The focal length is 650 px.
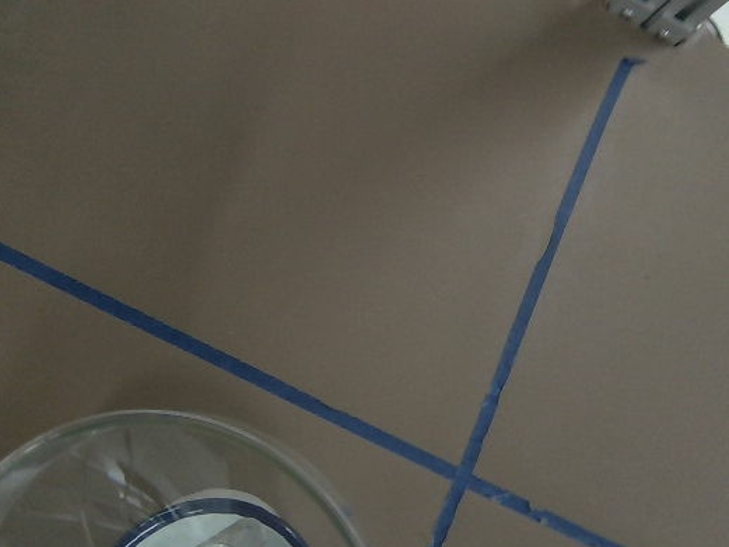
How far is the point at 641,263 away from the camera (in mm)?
472

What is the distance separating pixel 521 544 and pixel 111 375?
0.914 feet

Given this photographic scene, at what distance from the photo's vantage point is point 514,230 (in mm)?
459

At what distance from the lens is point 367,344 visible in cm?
42.2

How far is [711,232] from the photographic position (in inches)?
19.24

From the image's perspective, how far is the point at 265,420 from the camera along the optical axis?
39.9 cm

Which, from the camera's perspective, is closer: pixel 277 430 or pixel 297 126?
pixel 277 430

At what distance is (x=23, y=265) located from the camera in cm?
39.0

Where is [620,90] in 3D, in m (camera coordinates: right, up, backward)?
(0.192, 0.137, -0.500)

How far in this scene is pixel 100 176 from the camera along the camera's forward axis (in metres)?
0.41

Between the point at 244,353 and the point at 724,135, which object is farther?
the point at 724,135

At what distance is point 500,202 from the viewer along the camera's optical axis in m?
0.46

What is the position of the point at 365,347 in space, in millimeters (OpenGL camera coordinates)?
(1, -48, -421)

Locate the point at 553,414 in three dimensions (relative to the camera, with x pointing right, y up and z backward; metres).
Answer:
(0.126, -0.094, -0.436)

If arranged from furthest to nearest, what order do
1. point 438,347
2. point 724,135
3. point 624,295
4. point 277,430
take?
1. point 724,135
2. point 624,295
3. point 438,347
4. point 277,430

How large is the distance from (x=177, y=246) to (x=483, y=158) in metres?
0.22

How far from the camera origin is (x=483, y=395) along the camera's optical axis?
0.43 metres

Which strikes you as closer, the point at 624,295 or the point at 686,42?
the point at 624,295

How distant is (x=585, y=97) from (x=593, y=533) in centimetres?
30.8

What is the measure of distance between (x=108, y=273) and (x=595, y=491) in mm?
345

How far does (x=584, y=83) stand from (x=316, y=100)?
0.663 feet

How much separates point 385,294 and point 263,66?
0.582ft

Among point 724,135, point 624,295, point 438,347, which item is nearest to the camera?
point 438,347
